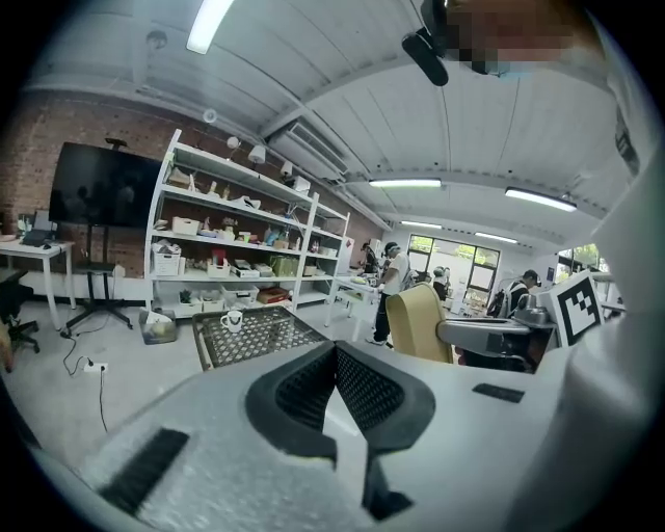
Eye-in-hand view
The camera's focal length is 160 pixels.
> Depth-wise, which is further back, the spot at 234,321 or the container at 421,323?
It's the spot at 234,321.
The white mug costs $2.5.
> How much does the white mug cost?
The white mug costs $2.5.
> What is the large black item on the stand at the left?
Television
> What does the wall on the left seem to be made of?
Red brick
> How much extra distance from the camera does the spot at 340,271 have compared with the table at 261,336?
Around 2.77 m deeper.
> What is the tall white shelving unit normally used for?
It is used for storing and organizing items.
